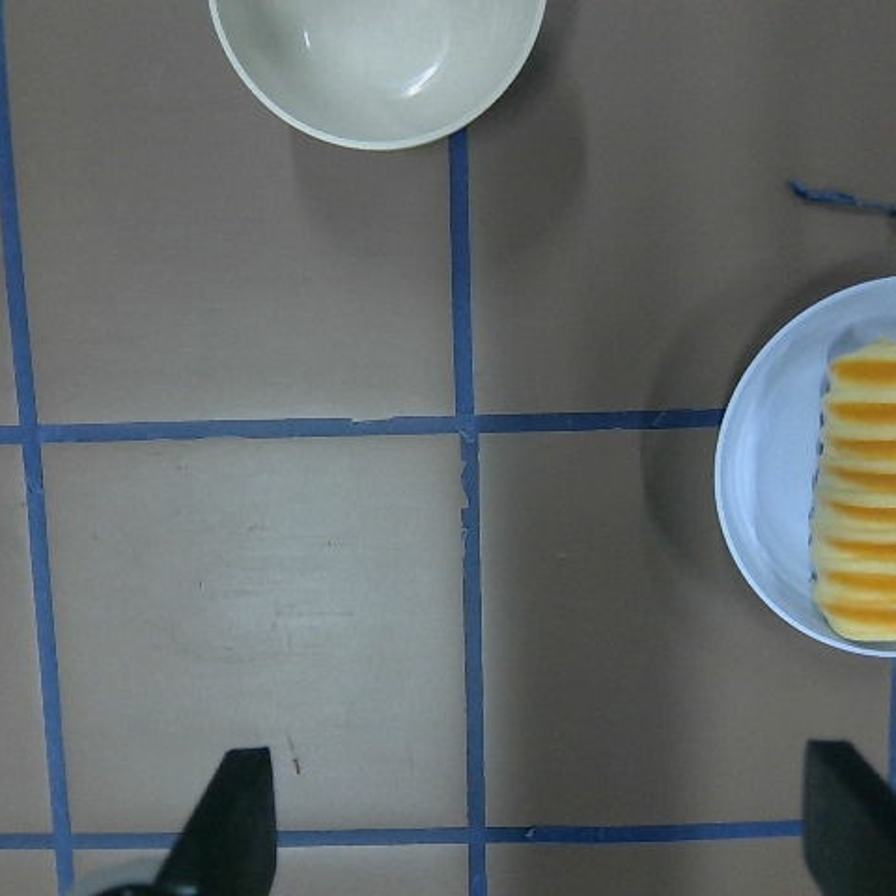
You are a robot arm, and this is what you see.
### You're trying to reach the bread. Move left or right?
right

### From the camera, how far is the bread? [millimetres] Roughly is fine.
430 millimetres

